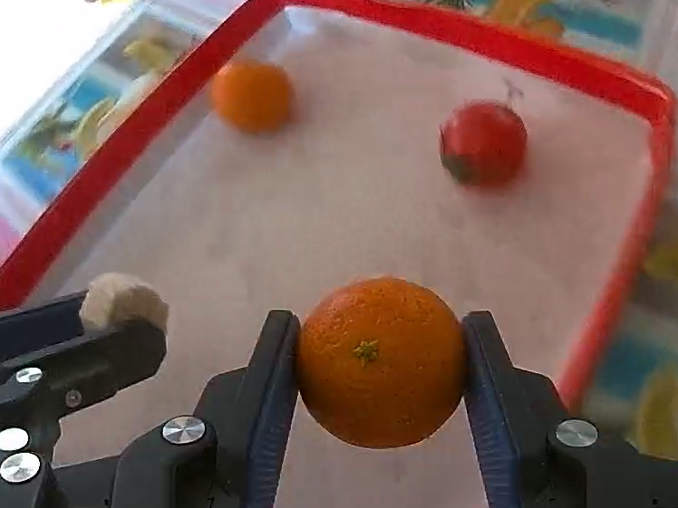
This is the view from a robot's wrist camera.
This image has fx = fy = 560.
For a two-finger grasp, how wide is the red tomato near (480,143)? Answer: 1.2 inches.
